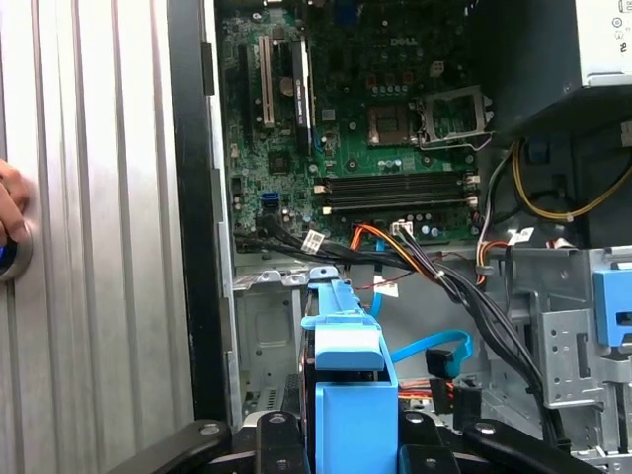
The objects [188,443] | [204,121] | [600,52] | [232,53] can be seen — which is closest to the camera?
[188,443]

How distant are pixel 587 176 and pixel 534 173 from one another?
4.7 cm

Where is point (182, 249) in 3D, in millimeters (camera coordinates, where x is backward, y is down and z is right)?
(-225, 4, -75)

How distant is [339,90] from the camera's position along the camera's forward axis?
388 mm

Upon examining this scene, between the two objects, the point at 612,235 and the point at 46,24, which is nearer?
the point at 612,235

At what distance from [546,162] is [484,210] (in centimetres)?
8.8

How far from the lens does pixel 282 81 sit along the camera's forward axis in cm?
37.9

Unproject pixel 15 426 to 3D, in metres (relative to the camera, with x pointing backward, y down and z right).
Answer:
(-0.390, 0.186, -0.300)

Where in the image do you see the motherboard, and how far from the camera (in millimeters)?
(395, 98), 388 millimeters

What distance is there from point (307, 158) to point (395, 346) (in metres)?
0.21

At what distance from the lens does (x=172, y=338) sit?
397 millimetres

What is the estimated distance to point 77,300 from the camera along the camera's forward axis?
15.54 inches

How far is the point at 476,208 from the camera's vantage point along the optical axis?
391 mm

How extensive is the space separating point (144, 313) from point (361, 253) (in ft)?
0.77

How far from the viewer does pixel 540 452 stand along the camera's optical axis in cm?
9.7

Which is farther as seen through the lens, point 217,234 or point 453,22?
point 453,22

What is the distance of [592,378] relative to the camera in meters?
0.24

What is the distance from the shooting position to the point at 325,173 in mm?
387
